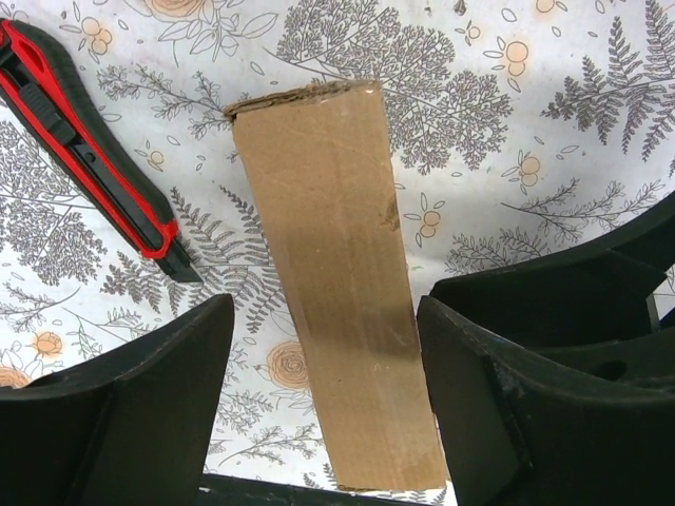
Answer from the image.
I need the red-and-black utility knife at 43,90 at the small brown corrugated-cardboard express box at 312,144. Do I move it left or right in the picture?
Right.
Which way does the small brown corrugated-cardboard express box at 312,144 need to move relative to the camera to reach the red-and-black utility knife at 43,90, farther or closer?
Farther.
